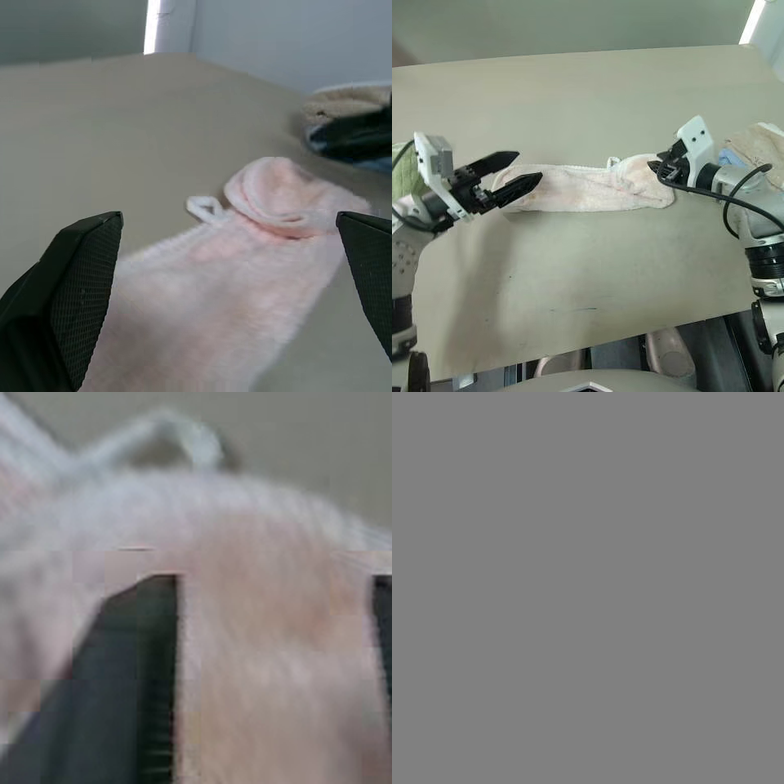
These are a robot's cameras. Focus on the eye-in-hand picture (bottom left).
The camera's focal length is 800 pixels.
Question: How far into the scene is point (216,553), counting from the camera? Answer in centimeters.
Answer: Approx. 14.4 centimeters

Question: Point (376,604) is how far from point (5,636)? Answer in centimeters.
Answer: Approx. 7.6 centimeters

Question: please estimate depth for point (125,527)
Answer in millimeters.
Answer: Approx. 153 millimeters

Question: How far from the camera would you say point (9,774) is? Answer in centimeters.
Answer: Approx. 6.8 centimeters

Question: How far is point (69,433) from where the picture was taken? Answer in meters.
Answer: Approx. 0.230 meters

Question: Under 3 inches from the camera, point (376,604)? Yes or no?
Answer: No

